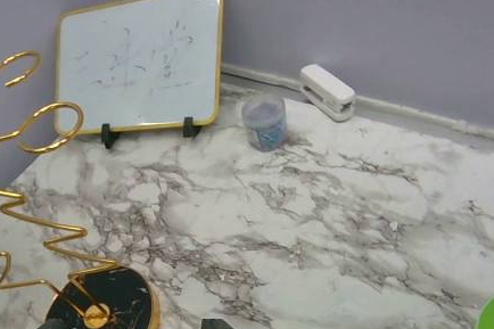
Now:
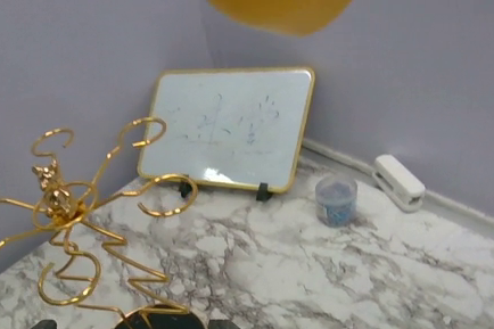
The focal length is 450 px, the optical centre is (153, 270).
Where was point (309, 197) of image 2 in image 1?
[238, 124]
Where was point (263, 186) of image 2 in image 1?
[188, 120]
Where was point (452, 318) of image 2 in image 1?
[399, 222]
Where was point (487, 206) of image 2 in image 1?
[419, 101]
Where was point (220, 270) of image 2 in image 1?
[156, 218]
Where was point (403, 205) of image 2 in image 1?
[335, 115]
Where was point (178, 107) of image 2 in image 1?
[85, 51]
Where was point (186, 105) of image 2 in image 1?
[93, 47]
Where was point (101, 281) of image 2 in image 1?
[31, 252]
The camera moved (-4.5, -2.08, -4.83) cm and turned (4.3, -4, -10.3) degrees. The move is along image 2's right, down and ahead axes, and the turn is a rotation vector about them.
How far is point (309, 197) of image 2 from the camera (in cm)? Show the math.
In image 1: (238, 124)
Lens distortion: small
Corrected for the turn = (238, 124) rotated by (-4.3, 4, 10.3) degrees = (291, 178)
Disparity in y = 178 - 197 = -19 px
Pixels from centre = 178 - 270 = -92 px
Depth = (focal length * move down - pixels from centre * move ahead) / disparity = (450 * (-2.08) - (-92) * (-4.83)) / (-19) = (-936 - 444.36) / (-19) = -1380.36 / (-19) = 72.7 cm
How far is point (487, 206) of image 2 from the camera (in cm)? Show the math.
In image 1: (419, 101)
Lens distortion: too large to triangulate
Depth: about 61.5 cm
